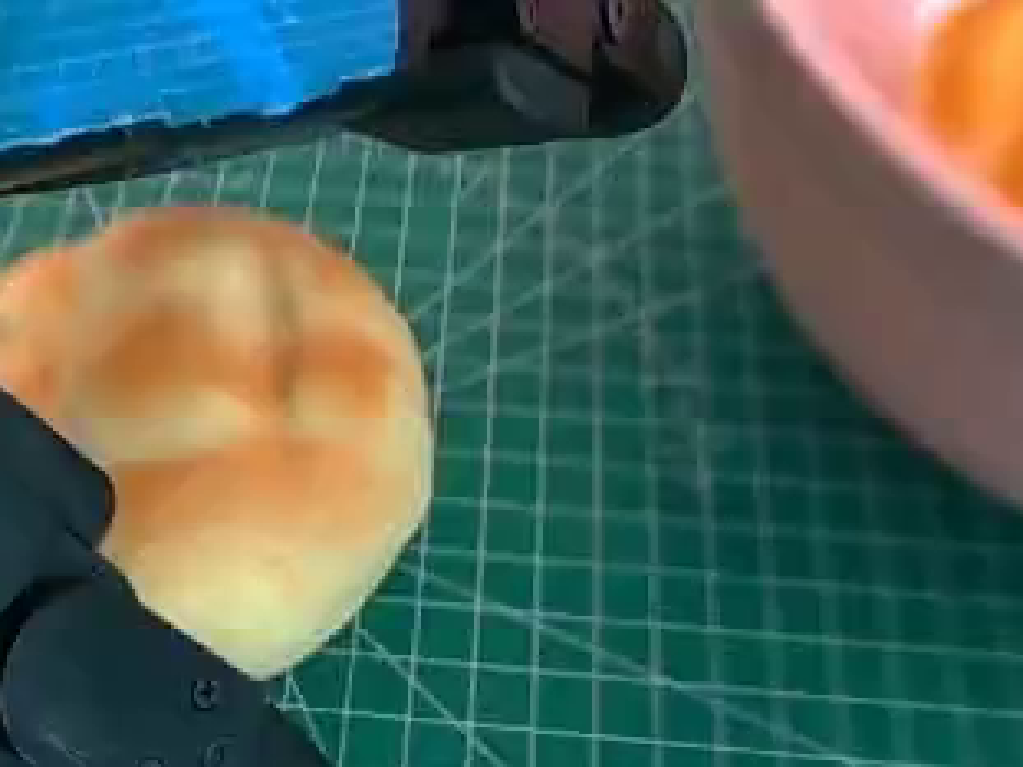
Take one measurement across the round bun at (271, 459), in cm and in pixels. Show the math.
Physical size ≈ 6.9 cm
Opposite edges: (102, 229), (372, 595)
Apparent size = √((372 - 102)² + (595 - 229)²) = 455 px
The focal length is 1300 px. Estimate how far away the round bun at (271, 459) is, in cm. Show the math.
Distance = focal length × physical size / apparent size = 1300 × 6.9 / 455 = 19.7 cm
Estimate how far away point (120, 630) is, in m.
0.093
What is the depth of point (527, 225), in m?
0.259
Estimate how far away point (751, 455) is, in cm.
22.9
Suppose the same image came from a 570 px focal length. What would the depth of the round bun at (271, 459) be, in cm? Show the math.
Distance = focal length × physical size / apparent size = 570 × 6.9 / 455 = 8.6 cm
